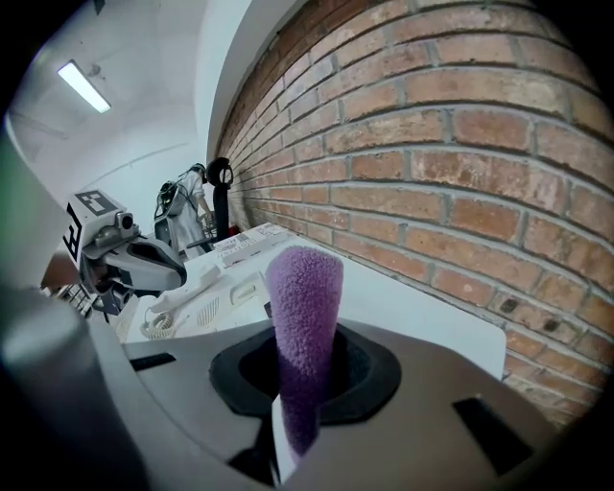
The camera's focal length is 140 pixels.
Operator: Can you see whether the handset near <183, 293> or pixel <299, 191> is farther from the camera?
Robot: pixel <299, 191>
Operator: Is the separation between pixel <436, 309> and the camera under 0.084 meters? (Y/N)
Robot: N
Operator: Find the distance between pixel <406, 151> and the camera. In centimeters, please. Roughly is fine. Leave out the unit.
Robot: 18
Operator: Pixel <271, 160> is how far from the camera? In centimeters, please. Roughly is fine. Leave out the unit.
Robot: 50
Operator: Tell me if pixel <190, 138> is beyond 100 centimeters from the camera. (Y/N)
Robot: Y
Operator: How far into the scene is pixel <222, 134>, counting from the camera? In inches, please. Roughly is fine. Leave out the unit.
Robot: 37
